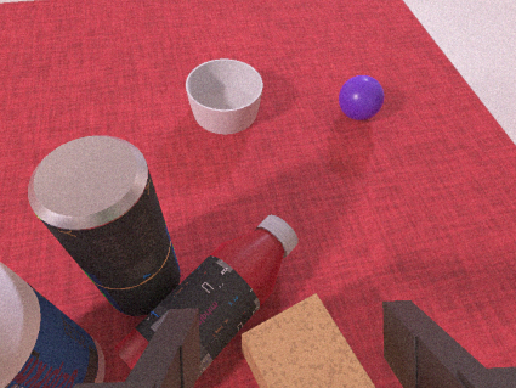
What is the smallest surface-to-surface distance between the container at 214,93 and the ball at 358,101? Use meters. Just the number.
0.075

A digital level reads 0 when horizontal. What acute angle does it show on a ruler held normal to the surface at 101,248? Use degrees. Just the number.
0

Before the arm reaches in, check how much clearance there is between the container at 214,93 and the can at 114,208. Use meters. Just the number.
0.122

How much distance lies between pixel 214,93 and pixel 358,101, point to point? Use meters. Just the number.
0.144

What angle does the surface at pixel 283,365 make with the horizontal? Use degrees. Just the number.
0

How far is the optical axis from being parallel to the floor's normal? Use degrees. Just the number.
33

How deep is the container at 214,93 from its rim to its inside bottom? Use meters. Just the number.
0.031

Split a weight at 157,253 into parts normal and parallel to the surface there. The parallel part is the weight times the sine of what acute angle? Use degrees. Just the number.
90

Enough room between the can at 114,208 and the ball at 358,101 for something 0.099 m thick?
Yes.

